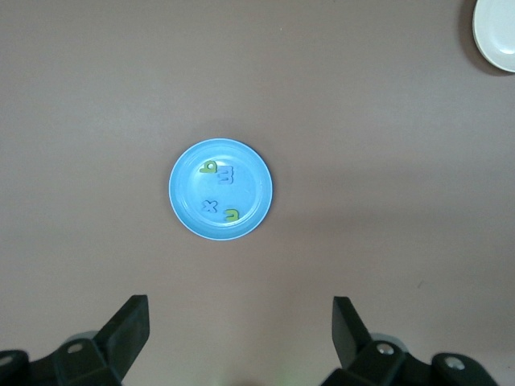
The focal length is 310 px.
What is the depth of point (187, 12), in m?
0.57
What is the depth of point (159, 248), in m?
0.64
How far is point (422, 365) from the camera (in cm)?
10.4
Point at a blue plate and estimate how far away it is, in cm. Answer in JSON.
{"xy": [220, 180], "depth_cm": 61.9}
